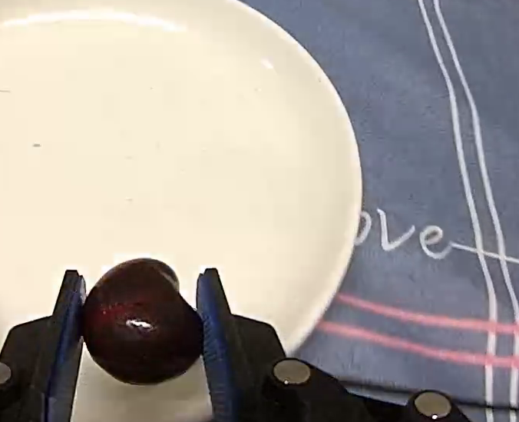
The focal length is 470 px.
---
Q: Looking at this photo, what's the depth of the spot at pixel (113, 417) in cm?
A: 13.0 centimetres.
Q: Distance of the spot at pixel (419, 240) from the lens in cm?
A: 20.3 centimetres.
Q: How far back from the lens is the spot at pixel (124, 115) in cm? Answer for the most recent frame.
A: 21.4 centimetres.
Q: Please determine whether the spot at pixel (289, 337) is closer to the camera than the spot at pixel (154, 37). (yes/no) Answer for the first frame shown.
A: Yes.
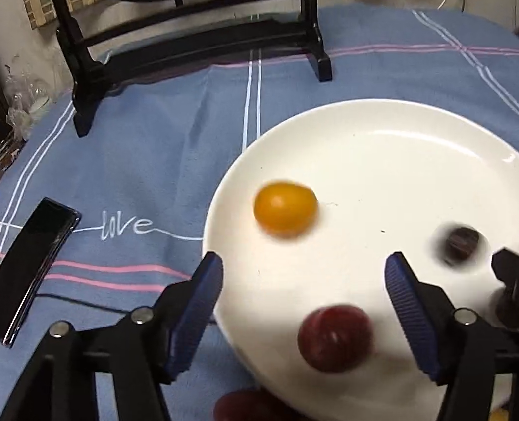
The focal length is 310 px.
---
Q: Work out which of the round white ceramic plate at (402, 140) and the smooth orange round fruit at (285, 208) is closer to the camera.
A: The smooth orange round fruit.
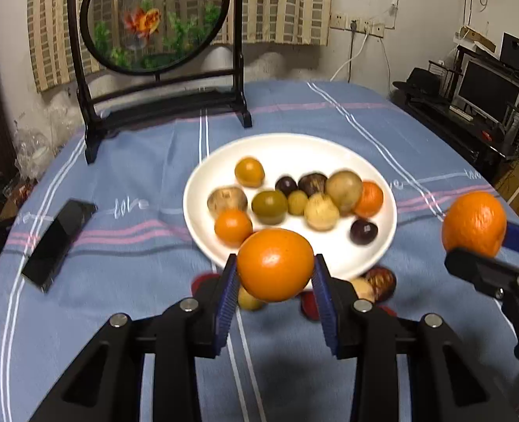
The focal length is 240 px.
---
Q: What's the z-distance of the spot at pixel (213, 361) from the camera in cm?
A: 17.5 centimetres.
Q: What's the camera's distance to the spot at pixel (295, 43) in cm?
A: 81.8 centimetres.
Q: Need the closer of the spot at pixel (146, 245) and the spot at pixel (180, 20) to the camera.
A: The spot at pixel (146, 245).
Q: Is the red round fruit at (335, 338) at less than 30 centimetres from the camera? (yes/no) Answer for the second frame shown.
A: Yes.
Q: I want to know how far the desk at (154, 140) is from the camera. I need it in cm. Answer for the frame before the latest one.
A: 30.3 centimetres.
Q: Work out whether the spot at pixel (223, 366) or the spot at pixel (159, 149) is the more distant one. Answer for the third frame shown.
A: The spot at pixel (159, 149).
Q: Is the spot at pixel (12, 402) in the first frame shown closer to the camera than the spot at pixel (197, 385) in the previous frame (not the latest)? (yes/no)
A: Yes.
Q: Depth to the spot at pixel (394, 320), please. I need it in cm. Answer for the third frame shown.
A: 6.6 centimetres.
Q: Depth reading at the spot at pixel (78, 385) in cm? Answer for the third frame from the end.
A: 14.4 centimetres.
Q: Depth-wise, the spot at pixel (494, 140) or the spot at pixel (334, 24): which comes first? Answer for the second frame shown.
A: The spot at pixel (494, 140).
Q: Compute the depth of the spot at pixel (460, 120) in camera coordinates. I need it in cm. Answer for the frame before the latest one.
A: 21.3 centimetres.
